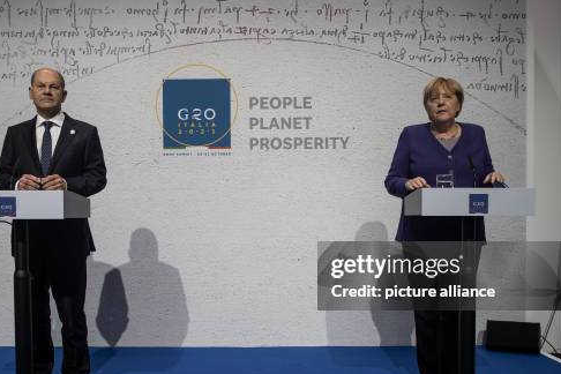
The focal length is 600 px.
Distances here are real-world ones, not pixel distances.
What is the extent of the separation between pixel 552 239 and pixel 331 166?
1.76m

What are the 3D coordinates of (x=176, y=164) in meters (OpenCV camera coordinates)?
(-0.79, -0.17, 4.51)

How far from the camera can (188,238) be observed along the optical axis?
14.8 feet

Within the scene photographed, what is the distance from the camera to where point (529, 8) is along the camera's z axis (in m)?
4.61

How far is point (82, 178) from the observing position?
3.22 meters

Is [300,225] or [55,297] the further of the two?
[300,225]

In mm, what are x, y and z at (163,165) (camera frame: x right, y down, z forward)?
(-889, -162, 4507)

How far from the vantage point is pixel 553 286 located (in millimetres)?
4659

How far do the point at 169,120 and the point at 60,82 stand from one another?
1.32m

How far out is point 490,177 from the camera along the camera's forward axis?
9.77 ft

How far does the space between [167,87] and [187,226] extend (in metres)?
1.07

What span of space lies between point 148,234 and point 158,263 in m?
0.23

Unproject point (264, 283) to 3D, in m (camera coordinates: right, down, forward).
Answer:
(-0.12, 0.73, 4.52)

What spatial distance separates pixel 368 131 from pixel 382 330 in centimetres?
152

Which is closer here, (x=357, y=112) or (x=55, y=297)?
(x=55, y=297)

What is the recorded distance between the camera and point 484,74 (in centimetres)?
461

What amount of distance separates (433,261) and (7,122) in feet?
10.7

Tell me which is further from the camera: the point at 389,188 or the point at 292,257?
the point at 292,257

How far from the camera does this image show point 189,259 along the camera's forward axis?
14.8 feet

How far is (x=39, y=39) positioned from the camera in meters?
4.50

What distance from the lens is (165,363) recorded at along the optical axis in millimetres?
4011
